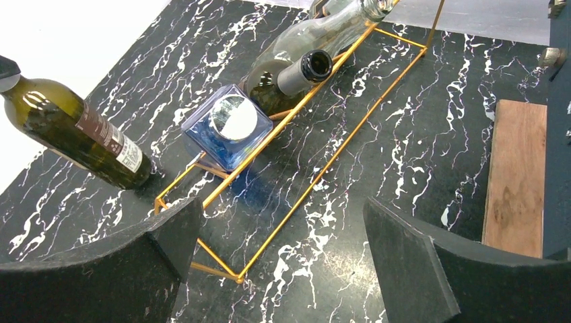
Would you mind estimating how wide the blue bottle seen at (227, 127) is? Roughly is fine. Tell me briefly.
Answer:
I'd estimate 57 millimeters.
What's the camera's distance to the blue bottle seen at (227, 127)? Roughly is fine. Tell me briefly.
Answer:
That's 220 millimeters.
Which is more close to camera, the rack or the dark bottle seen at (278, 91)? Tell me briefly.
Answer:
The dark bottle is closer.
